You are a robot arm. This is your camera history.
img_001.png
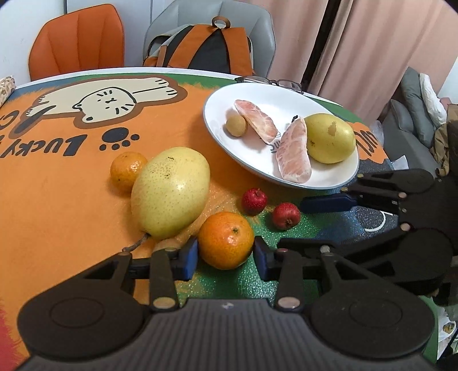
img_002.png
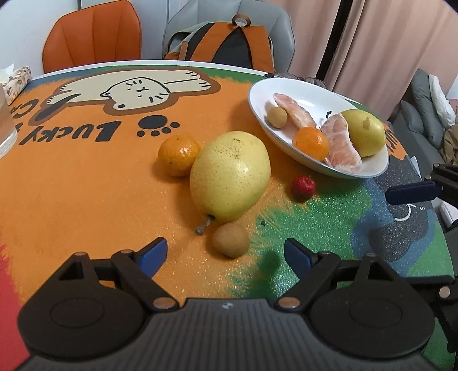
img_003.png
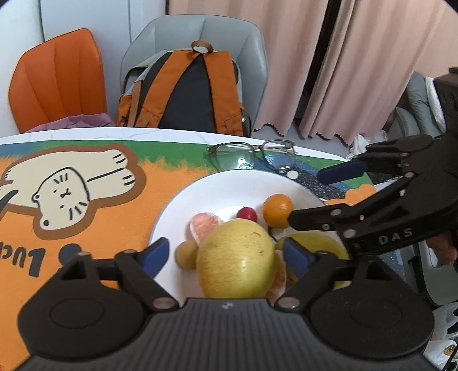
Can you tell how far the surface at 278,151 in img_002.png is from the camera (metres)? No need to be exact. ~0.24 m
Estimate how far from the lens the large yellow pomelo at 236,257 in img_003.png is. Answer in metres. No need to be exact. ~0.12 m
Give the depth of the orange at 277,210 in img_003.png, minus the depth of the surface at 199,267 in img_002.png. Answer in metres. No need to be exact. 0.06 m
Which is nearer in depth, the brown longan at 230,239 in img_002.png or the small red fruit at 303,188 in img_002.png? The brown longan
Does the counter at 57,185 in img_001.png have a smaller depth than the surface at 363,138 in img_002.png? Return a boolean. True
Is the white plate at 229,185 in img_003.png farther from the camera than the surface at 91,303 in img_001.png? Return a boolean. True
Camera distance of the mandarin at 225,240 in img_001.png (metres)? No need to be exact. ~0.14 m
